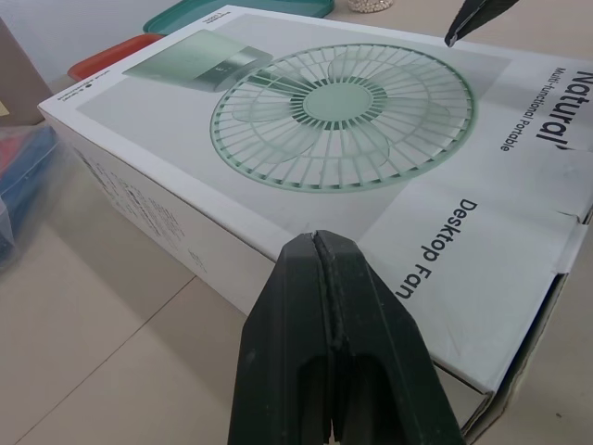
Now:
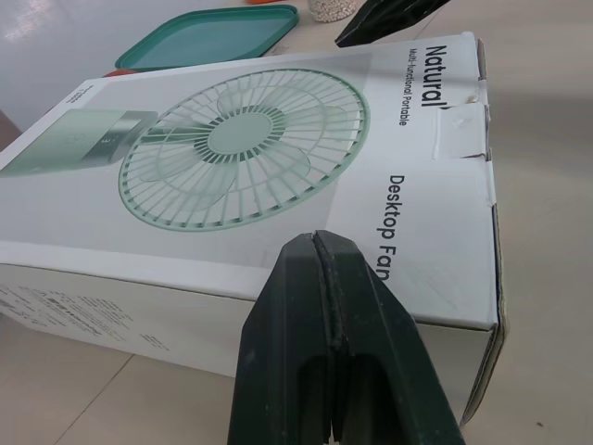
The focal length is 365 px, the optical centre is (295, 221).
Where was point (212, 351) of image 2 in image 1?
hidden
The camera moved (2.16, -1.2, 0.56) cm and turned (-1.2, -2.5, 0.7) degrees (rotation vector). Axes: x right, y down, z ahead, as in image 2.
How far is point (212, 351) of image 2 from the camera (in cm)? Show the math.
Match in image 1: hidden, so can't triangulate
Estimated depth ≈ 15.1 cm
